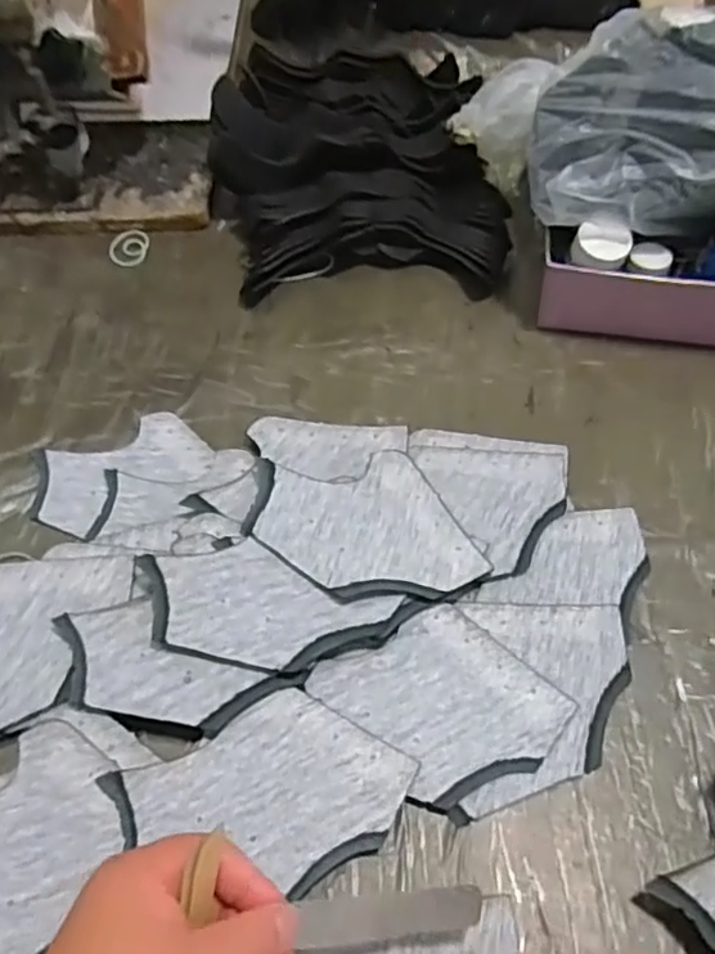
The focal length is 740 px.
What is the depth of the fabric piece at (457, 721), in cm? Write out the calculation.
Endpoints: (395, 633), (530, 771)
Physical size: about 10.2 cm
Apparent size = sqrt((530 - 395)^2 + (771 - 633)^2) = 193 px
Depth = focal length * physical size / apparent size = 740 * 10.2 / 193 = 39.1 cm
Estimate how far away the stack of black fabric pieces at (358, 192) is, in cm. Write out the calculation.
Endpoints: (223, 211), (510, 209)
Physical size: about 24.3 cm
Apparent size = sqrt((510 - 223)^2 + (211 - 209)^2) = 287 px
Depth = focal length * physical size / apparent size = 740 * 24.3 / 287 = 62.7 cm
